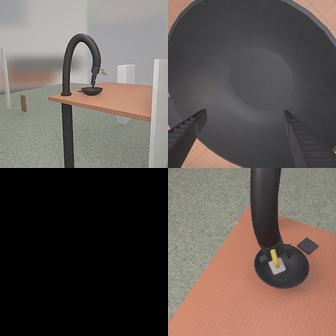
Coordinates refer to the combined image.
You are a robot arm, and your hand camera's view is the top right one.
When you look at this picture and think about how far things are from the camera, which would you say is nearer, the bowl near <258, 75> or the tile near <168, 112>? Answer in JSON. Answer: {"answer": "bowl"}
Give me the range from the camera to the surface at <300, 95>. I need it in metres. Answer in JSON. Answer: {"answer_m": 0.186}
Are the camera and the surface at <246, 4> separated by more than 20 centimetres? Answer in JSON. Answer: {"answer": false}
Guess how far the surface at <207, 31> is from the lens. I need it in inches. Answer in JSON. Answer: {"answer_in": 6.9}
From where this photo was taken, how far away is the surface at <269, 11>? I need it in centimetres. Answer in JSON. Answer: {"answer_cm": 14.1}
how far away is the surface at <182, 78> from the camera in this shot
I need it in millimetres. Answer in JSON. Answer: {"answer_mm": 200}
